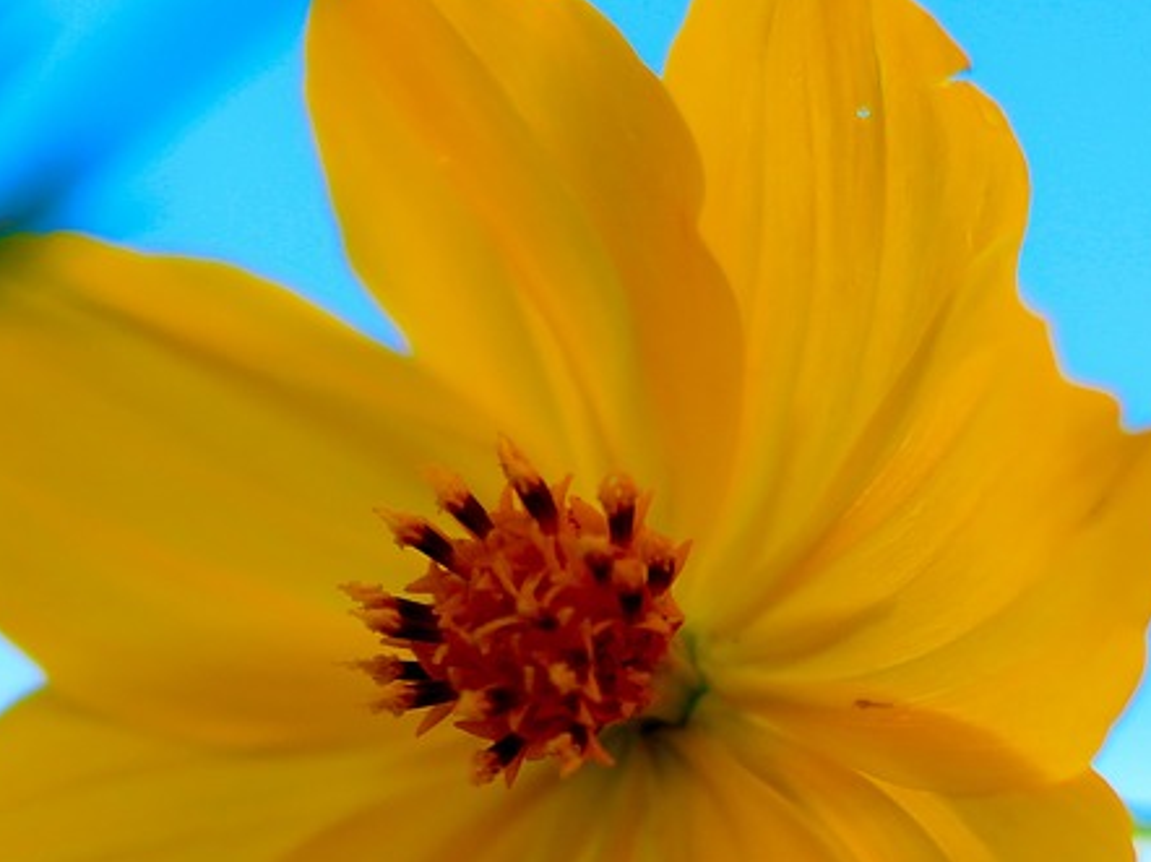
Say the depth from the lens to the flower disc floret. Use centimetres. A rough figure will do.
15 cm
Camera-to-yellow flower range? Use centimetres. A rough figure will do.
15 cm
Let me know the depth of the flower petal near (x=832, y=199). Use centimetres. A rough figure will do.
14 cm
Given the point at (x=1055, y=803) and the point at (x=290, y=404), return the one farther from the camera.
the point at (x=290, y=404)
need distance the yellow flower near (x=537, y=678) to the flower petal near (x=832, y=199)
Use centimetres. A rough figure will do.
2 cm
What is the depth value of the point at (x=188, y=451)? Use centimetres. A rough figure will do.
15 cm
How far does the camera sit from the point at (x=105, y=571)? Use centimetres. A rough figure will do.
15 cm
